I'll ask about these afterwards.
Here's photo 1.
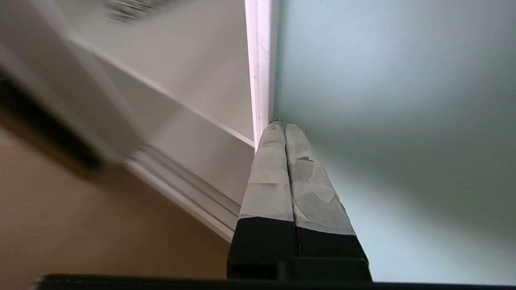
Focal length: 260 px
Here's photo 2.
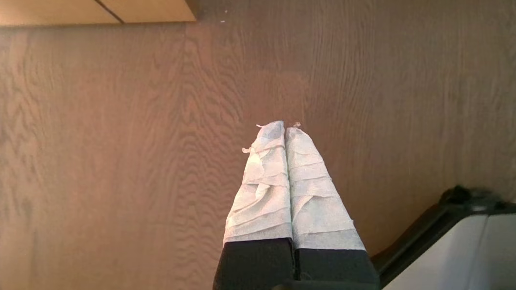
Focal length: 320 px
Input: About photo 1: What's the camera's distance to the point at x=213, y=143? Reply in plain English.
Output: The camera is 90.7 cm from the point at x=213, y=143.
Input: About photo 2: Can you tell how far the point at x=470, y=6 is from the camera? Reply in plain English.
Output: Estimated at 65.6 cm.
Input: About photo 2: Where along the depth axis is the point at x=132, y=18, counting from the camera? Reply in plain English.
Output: Its depth is about 65.2 cm.
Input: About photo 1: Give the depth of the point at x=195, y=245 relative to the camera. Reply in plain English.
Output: Approximately 81.6 cm.
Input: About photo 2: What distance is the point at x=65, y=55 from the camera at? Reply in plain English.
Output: Depth: 69.0 cm.
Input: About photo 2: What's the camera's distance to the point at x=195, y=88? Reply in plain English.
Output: It's roughly 68.0 cm from the lens.
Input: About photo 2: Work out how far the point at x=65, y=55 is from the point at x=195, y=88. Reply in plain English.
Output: I get 30.2 cm.
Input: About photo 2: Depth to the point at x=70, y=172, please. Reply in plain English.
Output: Looks like 68.9 cm.
